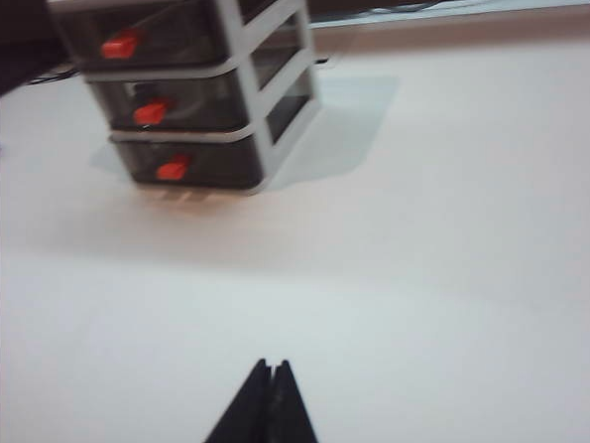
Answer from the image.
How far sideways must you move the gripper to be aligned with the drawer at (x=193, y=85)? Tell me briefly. Probably 80 mm to the left.
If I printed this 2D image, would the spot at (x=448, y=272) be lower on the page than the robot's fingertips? No.
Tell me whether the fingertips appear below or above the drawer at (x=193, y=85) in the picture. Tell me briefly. In the picture, the fingertips are below the drawer at (x=193, y=85).
